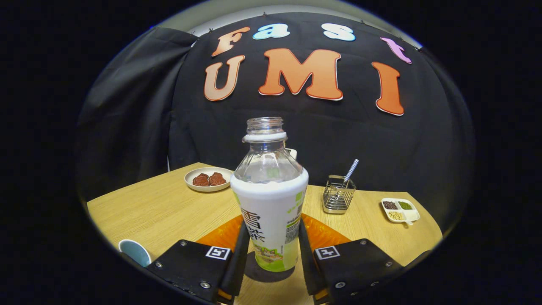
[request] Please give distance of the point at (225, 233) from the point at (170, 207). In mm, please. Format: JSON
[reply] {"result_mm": 325}
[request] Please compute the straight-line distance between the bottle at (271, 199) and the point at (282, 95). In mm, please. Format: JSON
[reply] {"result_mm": 511}
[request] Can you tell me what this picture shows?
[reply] A wide-angle view from a gripper shows a clear bottle with a white and green label between its fingers, with a light wooden table, some dishes, a wire basket and a black curtain with colourful letters behind it.
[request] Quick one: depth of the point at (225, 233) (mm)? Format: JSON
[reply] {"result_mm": 99}
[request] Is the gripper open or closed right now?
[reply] The gripper is open, with its fingers apart.
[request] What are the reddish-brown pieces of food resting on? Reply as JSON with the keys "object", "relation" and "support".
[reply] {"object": "reddish-brown food", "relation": "on", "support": "white plate"}
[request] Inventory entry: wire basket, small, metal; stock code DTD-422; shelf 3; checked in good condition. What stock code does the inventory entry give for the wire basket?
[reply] DTD-422
